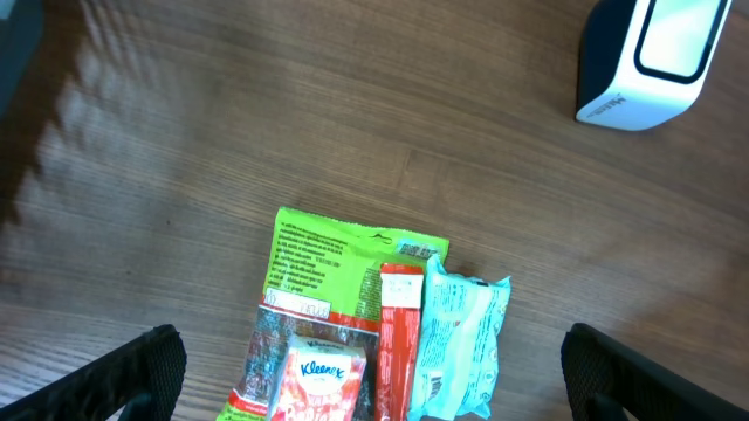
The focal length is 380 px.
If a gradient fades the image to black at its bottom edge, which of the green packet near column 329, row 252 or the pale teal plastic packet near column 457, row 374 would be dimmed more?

the pale teal plastic packet

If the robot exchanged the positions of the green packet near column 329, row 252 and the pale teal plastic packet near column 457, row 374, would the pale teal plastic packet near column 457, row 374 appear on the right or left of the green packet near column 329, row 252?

left

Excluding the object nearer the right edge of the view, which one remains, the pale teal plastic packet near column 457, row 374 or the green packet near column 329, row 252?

the green packet

